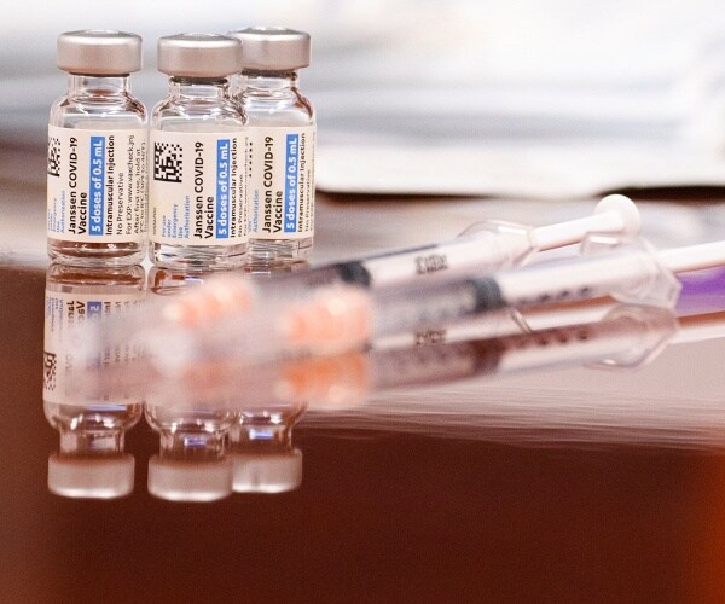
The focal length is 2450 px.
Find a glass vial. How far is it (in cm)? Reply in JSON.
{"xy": [277, 145], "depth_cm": 40.2}
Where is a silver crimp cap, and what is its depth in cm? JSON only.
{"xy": [99, 52], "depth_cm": 38.0}
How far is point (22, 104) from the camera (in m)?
0.535
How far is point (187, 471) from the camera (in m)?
0.303
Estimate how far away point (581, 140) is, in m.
0.532
